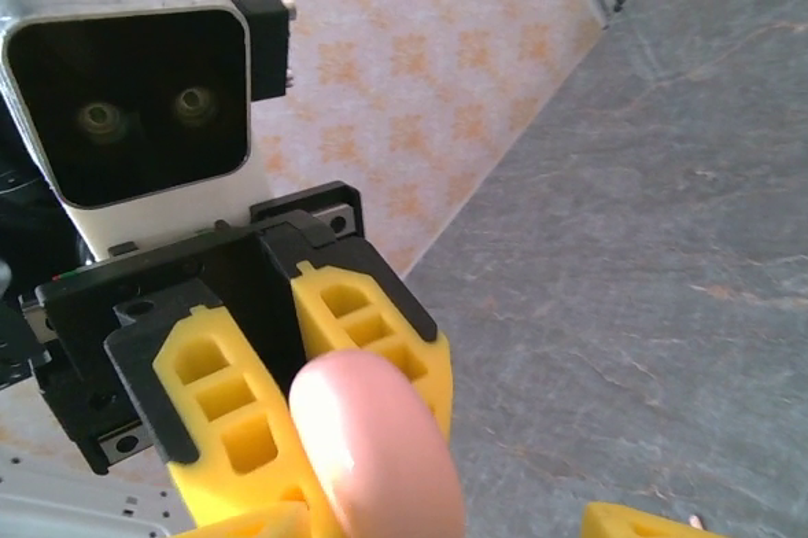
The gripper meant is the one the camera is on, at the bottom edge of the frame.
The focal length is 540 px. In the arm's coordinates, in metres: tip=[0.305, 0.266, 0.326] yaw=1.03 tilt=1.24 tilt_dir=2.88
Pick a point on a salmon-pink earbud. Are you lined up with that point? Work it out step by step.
Salmon-pink earbud: at (373, 442)
Where the gripper would land if lowered vertically: (446, 526)
Gap right in the picture ≈ -0.003 m
Gap up in the picture ≈ 0.010 m
Picture right, in the arm's axes = (cos(yaw), sin(yaw)) = (cos(1.03), sin(1.03)) = (0.515, 0.857)
Picture up, in the arm's axes = (-sin(yaw), cos(yaw)) = (-0.857, 0.515)
Move = gap right * picture right + gap up * picture up = -0.003 * (0.515, 0.857) + 0.010 * (-0.857, 0.515) = (-0.010, 0.003) m
Target = tip + move = (0.305, 0.266) + (-0.010, 0.003) = (0.295, 0.269) m
Length of the move = sqrt((-0.010)^2 + 0.003^2) = 0.010 m
Lined up (within 0.02 m)? 0.010 < 0.02, so yes
